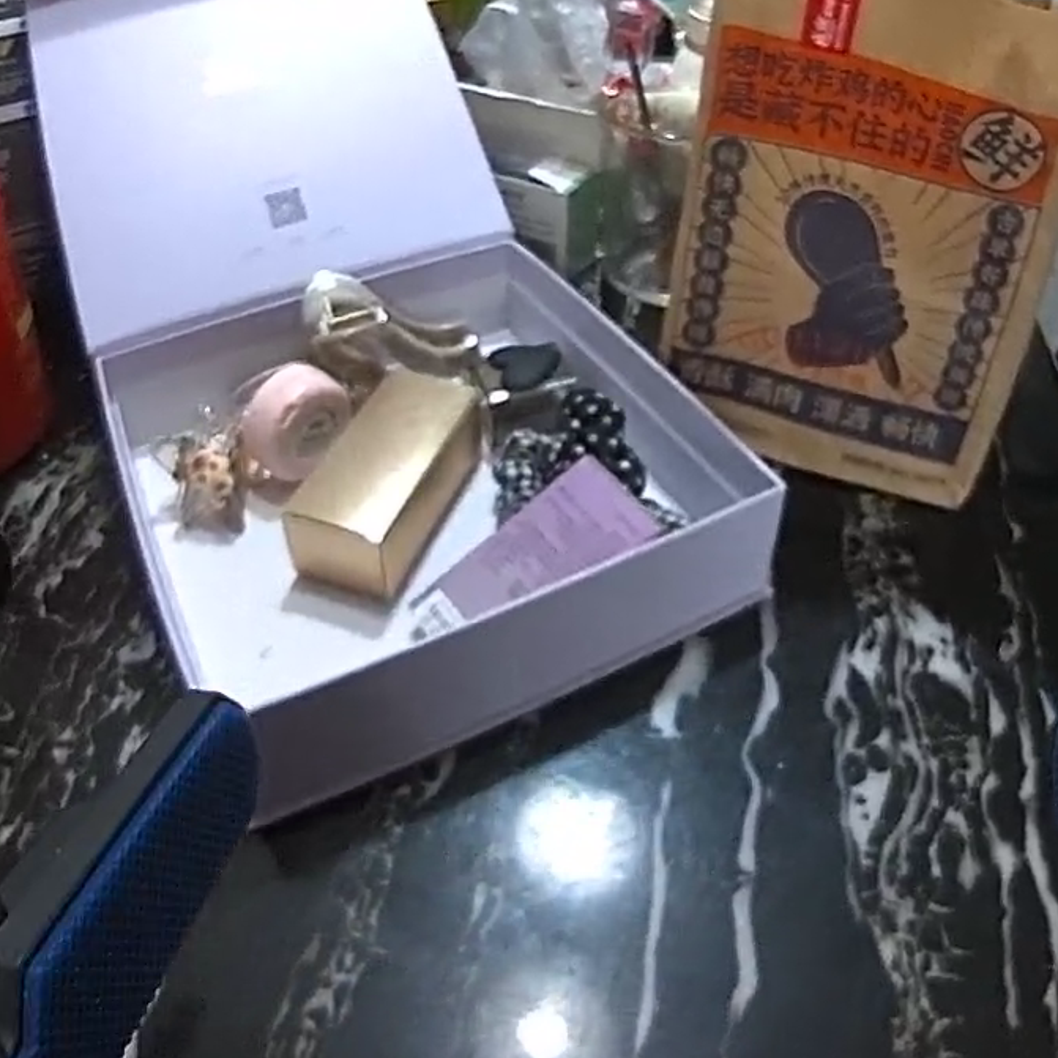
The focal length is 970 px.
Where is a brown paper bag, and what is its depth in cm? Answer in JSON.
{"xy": [891, 136], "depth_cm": 35.4}
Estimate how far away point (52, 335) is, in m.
0.484
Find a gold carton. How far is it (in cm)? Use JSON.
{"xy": [357, 529], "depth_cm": 34.6}
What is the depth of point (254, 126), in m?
0.444
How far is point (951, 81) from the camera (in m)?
0.332
